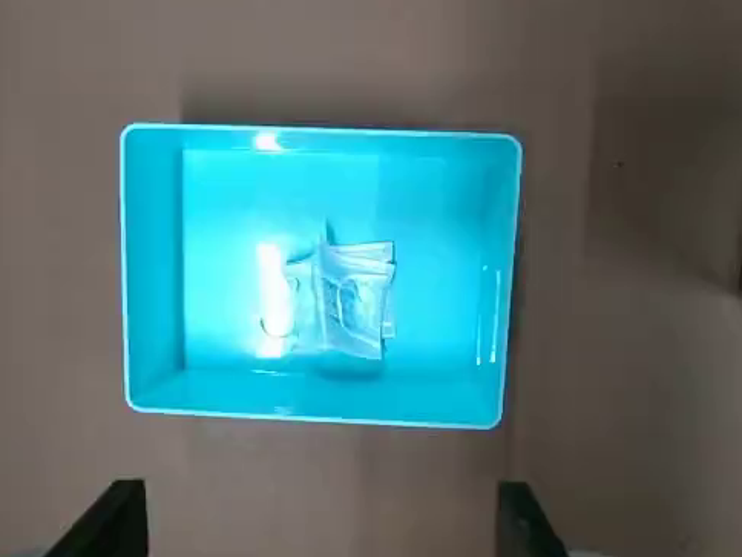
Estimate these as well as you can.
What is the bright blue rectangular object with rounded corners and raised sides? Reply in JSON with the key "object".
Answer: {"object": "tray"}
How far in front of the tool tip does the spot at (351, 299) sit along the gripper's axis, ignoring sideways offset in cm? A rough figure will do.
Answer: approximately 43 centimeters
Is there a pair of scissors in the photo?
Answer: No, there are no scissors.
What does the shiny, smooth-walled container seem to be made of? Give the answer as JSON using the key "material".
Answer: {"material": "plastic"}
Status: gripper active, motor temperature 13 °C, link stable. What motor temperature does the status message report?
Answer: 13 °C
